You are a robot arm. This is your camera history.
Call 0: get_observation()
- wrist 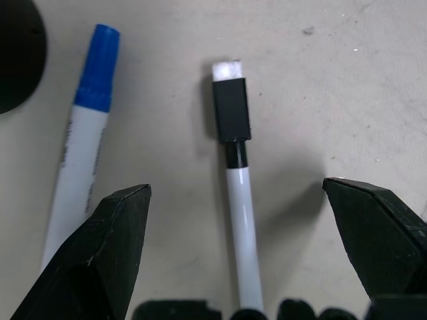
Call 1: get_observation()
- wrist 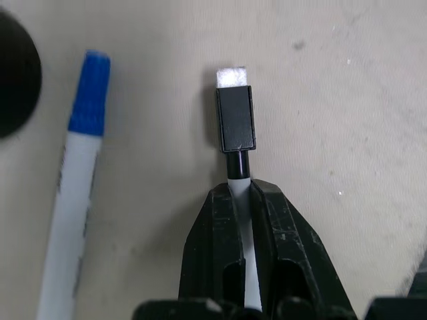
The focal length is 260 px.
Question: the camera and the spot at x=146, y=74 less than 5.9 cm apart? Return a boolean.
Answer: False

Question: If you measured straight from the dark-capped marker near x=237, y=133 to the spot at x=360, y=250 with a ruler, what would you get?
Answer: 7.5 cm

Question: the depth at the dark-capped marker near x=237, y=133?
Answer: 9.2 cm

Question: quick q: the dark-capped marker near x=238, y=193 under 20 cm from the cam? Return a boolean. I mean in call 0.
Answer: True

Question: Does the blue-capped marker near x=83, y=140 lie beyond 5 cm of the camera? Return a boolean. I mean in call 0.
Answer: True

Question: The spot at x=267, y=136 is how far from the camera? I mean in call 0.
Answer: 11.0 cm

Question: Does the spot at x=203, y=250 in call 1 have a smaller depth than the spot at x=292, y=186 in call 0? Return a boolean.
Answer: True

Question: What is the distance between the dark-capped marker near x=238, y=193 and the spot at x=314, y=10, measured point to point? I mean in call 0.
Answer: 8.1 cm

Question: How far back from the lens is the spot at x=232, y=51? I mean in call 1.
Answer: 10.8 cm

